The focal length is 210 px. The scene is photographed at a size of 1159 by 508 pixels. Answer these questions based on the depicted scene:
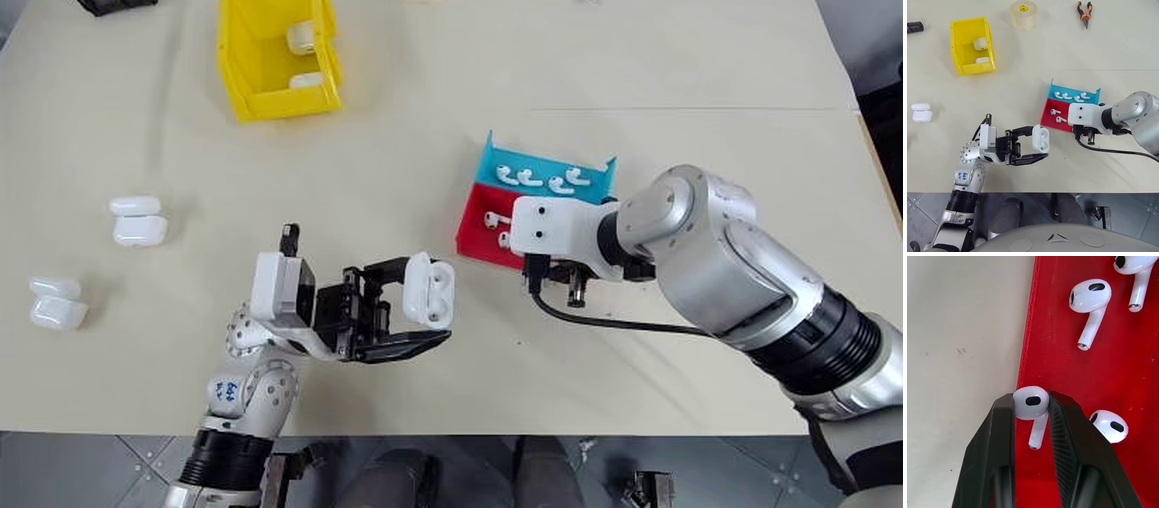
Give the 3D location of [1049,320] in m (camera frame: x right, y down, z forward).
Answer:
(0.008, -0.032, 0.107)

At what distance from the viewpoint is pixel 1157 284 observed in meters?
0.113

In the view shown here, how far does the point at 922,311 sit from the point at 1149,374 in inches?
4.87

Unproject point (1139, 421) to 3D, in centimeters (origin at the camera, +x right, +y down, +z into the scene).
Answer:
(6.0, 2.2, 12.1)

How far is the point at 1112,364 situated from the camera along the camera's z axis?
0.117 m

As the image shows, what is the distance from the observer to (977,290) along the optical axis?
3.99 inches

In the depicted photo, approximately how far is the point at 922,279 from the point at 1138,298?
0.105m

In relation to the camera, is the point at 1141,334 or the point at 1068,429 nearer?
the point at 1068,429

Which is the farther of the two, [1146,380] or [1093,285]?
[1146,380]

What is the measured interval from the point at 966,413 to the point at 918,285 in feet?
0.221

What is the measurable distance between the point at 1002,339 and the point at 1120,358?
0.065 meters

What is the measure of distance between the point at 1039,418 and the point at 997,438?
40mm

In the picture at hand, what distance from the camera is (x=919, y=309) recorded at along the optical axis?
97 mm

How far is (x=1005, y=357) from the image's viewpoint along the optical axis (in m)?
0.109

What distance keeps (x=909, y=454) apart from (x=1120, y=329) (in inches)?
5.23

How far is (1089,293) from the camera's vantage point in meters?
0.093

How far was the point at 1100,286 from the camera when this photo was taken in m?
0.092

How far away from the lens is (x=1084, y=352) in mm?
113

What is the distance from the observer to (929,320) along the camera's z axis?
0.099 m

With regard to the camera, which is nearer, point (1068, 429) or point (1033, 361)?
point (1068, 429)

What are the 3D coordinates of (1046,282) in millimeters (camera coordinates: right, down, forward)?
(7, -50, 104)

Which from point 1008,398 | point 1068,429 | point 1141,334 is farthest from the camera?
point 1141,334

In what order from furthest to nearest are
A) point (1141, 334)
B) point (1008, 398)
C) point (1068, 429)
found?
point (1141, 334), point (1008, 398), point (1068, 429)
